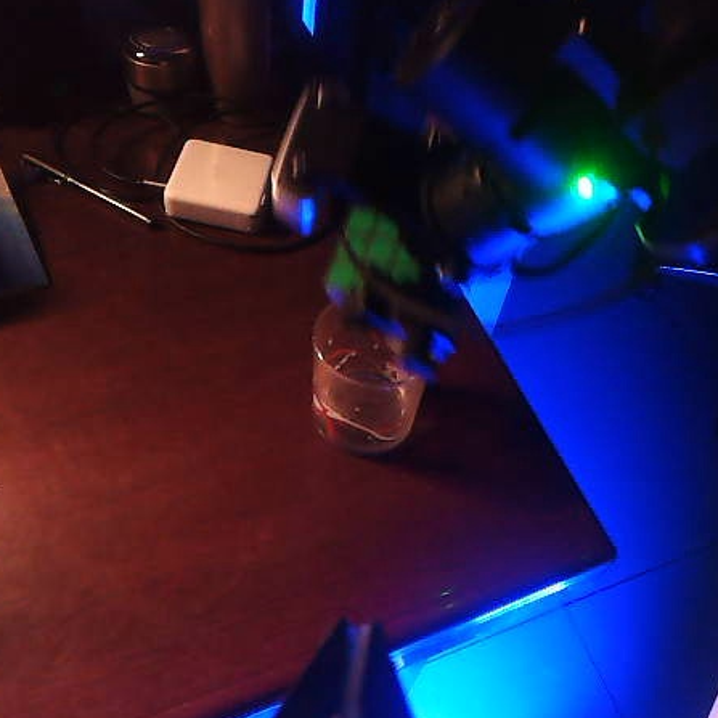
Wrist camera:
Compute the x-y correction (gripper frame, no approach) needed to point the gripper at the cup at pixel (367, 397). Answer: left: 3.2cm, down: 17.4cm
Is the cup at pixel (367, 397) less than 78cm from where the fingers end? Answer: yes
